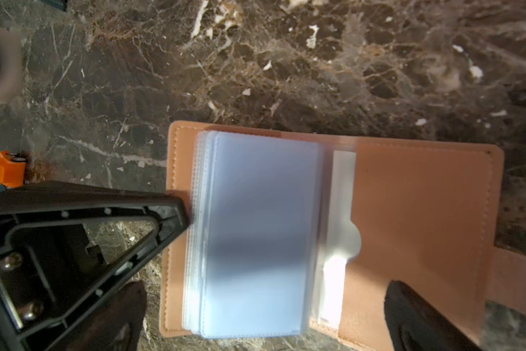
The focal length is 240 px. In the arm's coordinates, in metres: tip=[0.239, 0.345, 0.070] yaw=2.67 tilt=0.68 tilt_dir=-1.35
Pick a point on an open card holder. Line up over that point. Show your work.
Open card holder: pixel (425, 213)
Where the gripper would land: (286, 268)
Error right in the image ≈ 0.061 m
Error up in the image ≈ 0.026 m
Image right, in the arm's axes = (cos(yaw), sin(yaw)) = (cos(2.67), sin(2.67)) = (-0.891, 0.454)
Image up, in the arm's axes = (-sin(yaw), cos(yaw)) = (-0.454, -0.891)
Move = error right × image right + error up × image up = 0.061 × (-0.891, 0.454) + 0.026 × (-0.454, -0.891) = (-0.066, 0.005) m
Goal = tip + move = (0.239, 0.345) + (-0.066, 0.005) = (0.173, 0.350) m
Length of the move = √((-0.066)² + 0.005²) = 0.066 m
Lined up already (within 0.02 m)? 0.066 ≥ 0.02, so no
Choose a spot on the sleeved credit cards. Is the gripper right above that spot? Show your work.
Sleeved credit cards: pixel (257, 232)
Where the gripper would land: (286, 268)
Error right in the image ≈ -0.011 m
Error up in the image ≈ 0.017 m
Image right, in the arm's axes = (cos(yaw), sin(yaw)) = (cos(2.67), sin(2.67)) = (-0.891, 0.454)
Image up, in the arm's axes = (-sin(yaw), cos(yaw)) = (-0.454, -0.891)
Move = error right × image right + error up × image up = -0.011 × (-0.891, 0.454) + 0.017 × (-0.454, -0.891) = (0.002, -0.020) m
Goal = tip + move = (0.239, 0.345) + (0.002, -0.020) = (0.241, 0.325) m
Length of the move = √(0.002² + (-0.020)²) = 0.02010 m
Lined up (within 0.02 m)? 0.02010 ≥ 0.02, so no
